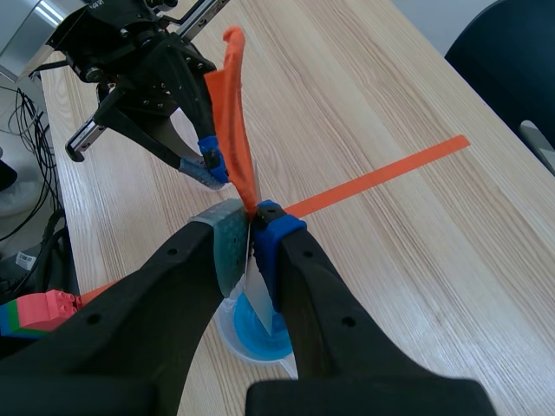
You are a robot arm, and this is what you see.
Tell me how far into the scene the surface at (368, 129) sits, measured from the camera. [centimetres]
48.0cm
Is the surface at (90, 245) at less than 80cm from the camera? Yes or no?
yes
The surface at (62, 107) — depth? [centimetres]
53.4cm
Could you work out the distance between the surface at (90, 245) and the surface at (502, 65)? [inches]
26.0in
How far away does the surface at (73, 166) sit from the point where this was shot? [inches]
19.2in
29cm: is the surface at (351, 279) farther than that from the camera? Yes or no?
yes
